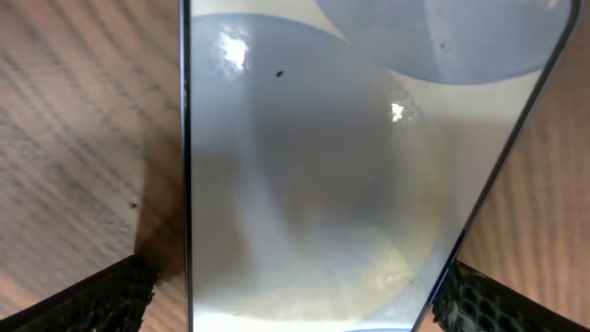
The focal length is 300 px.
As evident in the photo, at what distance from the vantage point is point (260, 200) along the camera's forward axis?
0.277 ft

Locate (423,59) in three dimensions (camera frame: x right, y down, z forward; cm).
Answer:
(2.9, -2.5, 6.9)

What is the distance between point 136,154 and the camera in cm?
7.9

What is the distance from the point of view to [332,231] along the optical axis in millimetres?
89

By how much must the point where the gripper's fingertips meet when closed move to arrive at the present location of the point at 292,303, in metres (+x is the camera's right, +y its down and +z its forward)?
(0.000, 0.012, 0.005)

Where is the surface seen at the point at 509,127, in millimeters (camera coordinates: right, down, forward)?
(55, -10, 77)

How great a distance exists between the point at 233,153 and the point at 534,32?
2.98 inches

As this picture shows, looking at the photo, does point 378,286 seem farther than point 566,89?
Yes

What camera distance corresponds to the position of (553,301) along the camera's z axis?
4.16 inches

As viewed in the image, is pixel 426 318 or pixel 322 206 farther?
pixel 426 318

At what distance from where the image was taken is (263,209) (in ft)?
0.281

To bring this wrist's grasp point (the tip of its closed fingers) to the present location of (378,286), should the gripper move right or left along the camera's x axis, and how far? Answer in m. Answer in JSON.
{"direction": "right", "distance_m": 0.028}

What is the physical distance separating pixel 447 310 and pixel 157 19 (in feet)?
0.362

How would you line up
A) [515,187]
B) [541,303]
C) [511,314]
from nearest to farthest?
[511,314], [515,187], [541,303]

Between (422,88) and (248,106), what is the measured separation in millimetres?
42

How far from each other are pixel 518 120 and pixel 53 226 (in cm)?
13.4

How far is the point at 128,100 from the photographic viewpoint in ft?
0.238

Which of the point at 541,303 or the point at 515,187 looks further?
the point at 541,303

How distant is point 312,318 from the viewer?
0.103m

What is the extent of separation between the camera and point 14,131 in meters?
0.076

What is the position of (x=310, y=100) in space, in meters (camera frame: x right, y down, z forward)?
(0.003, -0.016, 0.073)

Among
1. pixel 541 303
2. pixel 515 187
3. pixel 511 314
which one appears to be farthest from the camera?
pixel 541 303

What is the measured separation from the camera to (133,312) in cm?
8.7

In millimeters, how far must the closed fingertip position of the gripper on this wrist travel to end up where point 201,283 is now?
30

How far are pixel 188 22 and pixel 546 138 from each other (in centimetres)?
9.4

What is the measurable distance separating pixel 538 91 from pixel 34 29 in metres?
0.118

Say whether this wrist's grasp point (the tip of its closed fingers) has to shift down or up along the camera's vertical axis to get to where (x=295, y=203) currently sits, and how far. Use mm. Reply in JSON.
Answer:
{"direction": "up", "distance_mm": 23}
